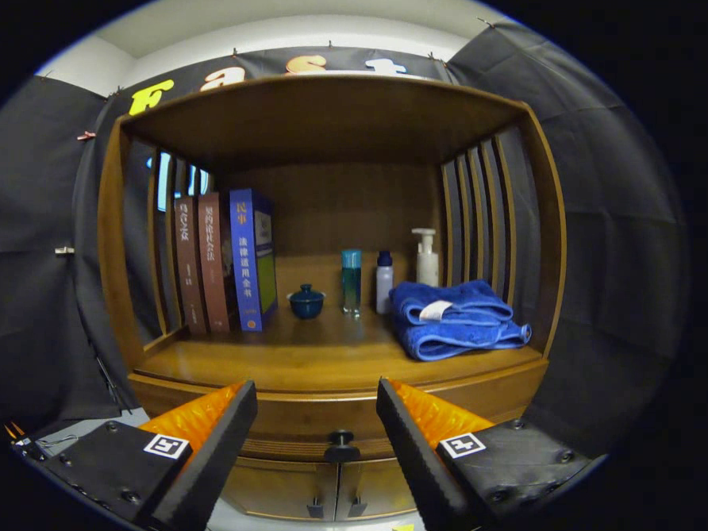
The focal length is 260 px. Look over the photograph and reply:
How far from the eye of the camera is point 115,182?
0.20 metres

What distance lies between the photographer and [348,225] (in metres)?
0.60

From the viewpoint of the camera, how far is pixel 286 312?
528mm

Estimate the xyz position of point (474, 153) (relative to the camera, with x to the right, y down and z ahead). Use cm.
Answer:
(25.0, -25.9, 43.9)

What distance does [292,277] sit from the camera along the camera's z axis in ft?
1.98

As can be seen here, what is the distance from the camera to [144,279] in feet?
2.52

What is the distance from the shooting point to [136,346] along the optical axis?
0.23 m

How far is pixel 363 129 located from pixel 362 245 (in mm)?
308

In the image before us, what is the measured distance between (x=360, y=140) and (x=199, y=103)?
0.29 meters

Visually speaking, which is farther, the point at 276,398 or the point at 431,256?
the point at 431,256

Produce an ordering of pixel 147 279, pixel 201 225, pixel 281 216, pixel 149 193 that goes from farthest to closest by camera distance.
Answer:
pixel 147 279, pixel 281 216, pixel 201 225, pixel 149 193

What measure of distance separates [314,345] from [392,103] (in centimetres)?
40.2

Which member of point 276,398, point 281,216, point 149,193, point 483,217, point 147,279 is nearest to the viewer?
point 276,398

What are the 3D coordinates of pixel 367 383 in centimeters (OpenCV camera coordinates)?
(1.8, 14.3, 25.0)

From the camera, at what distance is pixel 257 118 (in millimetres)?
290

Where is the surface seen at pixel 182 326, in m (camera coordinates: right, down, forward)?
(-0.294, 0.119, 0.366)

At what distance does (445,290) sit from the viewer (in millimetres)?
391

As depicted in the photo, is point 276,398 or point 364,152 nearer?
point 276,398

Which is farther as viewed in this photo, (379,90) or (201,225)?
(201,225)

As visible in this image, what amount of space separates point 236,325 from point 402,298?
300mm

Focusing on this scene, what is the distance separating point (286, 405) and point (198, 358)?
161 millimetres

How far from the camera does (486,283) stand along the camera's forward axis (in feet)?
1.31

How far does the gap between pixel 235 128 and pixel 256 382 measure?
39.8cm
